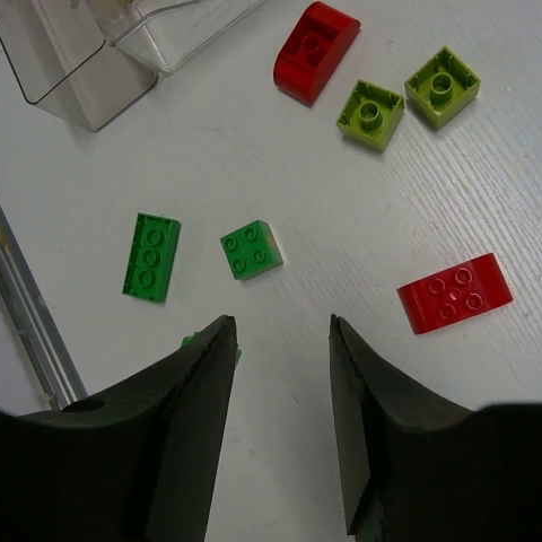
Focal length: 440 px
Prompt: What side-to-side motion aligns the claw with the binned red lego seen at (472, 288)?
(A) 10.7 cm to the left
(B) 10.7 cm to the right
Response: (B) 10.7 cm to the right

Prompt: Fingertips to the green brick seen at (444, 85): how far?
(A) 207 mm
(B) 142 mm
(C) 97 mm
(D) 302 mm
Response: (A) 207 mm

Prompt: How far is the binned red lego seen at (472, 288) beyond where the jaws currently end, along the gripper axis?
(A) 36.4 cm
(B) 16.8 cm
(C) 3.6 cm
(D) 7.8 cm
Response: (D) 7.8 cm

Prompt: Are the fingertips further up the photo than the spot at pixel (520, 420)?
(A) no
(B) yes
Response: (B) yes

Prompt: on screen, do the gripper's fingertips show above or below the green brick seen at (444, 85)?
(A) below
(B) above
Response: (A) below

